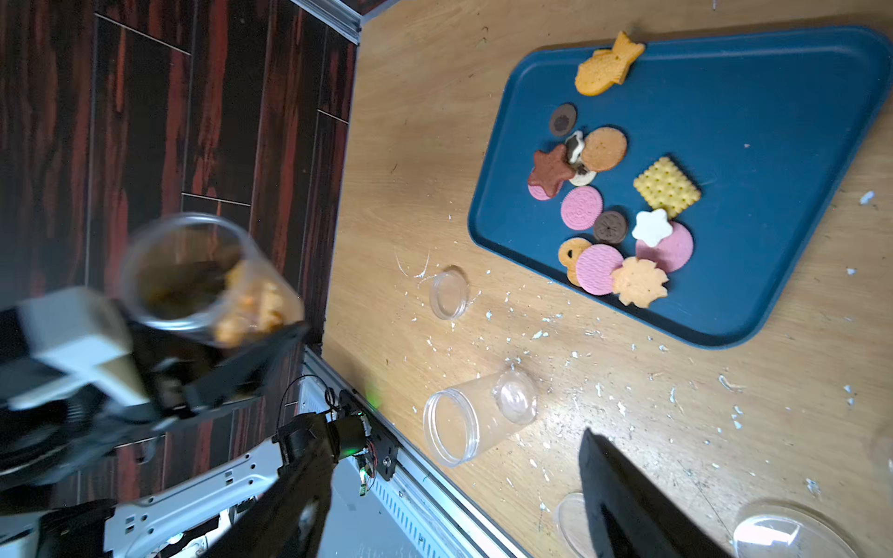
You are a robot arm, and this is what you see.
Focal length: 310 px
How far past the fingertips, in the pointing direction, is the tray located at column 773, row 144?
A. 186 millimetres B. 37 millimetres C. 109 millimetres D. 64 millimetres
A. 186 millimetres

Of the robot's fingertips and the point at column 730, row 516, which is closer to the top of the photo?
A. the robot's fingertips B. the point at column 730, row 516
A. the robot's fingertips

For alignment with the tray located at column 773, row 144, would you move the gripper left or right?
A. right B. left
A. right

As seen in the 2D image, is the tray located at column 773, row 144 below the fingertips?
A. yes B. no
B. no

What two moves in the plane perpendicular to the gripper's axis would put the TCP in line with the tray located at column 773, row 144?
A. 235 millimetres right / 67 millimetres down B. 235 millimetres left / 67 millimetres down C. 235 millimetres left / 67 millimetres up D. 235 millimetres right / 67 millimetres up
D. 235 millimetres right / 67 millimetres up

